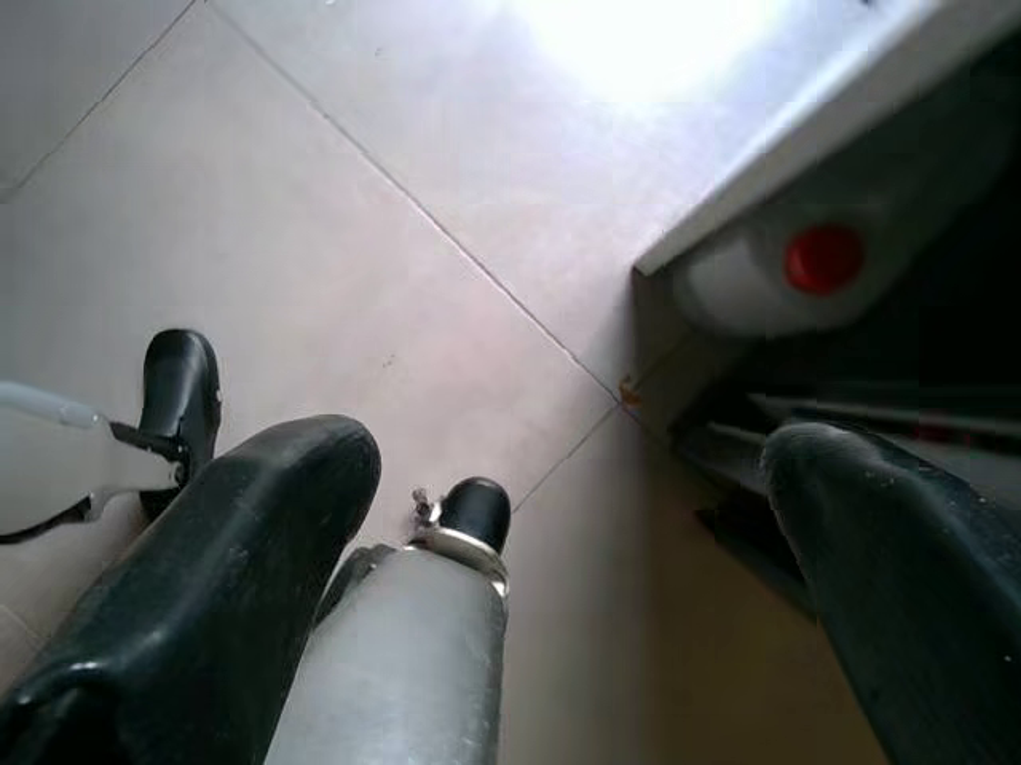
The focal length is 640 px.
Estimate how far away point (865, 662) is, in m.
0.079
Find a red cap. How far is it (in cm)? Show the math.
Position in the image: (800, 263)
Opposite edges: (785, 259), (863, 259)
Apparent size = 863 - 785 = 78 px
Real size ≈ 4.5 cm
Distance = focal length × real size / apparent size = 640 × 4.5 / 78 = 36.9 cm
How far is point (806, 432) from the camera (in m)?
0.098
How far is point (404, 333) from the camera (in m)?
0.659
